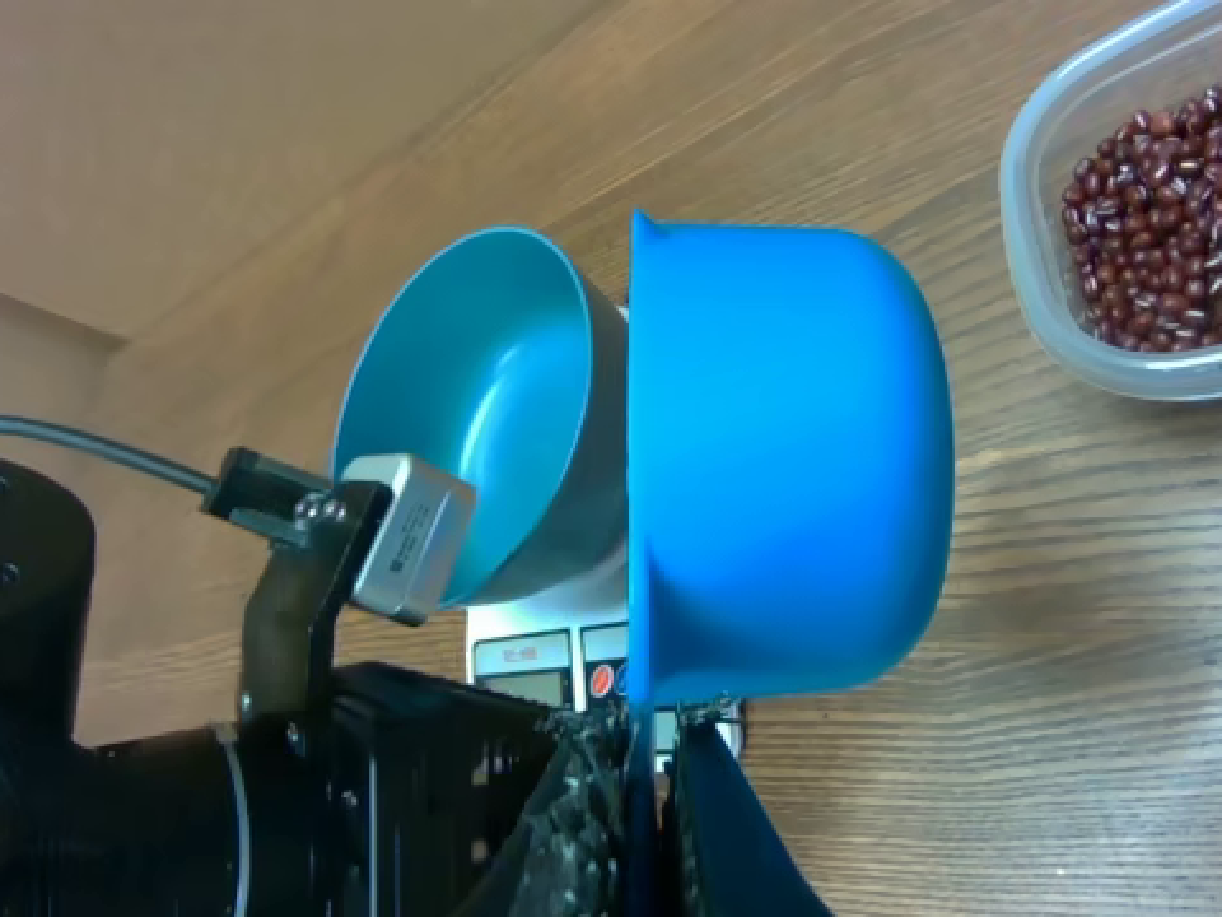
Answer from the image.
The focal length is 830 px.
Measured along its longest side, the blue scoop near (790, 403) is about 6 cm.
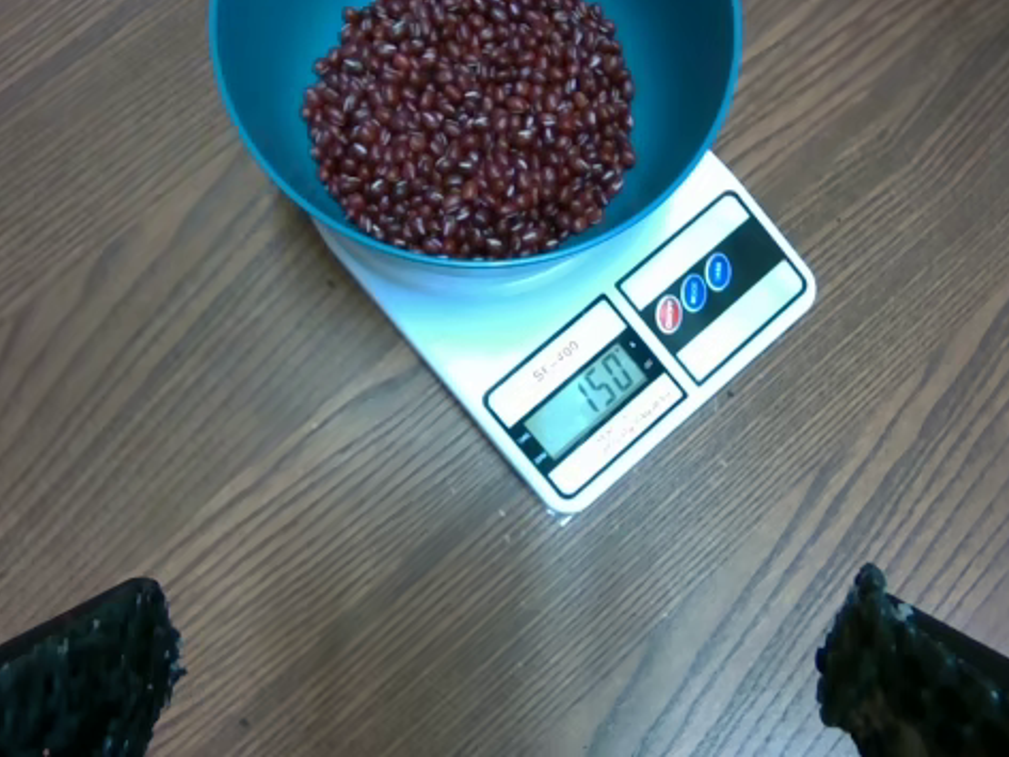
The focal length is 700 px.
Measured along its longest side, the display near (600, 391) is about 5 cm.
